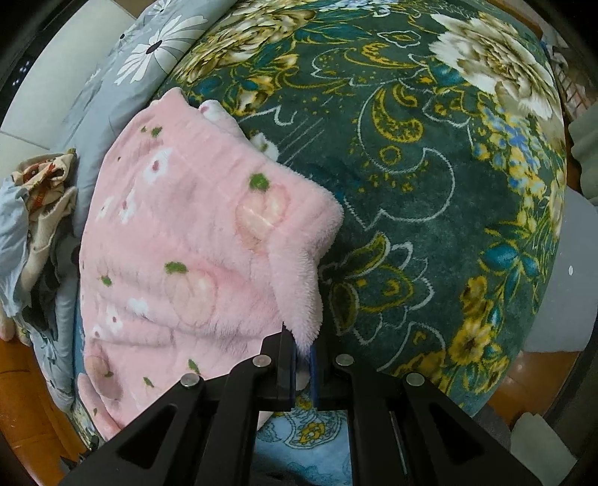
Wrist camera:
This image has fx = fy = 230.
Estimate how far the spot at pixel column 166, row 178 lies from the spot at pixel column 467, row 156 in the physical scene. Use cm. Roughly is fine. That's roughly 25 cm.
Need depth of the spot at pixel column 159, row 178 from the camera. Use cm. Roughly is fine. 17 cm or so.
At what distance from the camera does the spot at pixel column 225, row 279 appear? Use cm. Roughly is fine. The depth is 15 cm.
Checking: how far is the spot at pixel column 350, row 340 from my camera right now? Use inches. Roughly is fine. About 6 in from the camera.
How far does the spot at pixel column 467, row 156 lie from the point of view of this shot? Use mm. Roughly 134 mm from the viewpoint.
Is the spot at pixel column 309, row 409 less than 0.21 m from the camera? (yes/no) yes
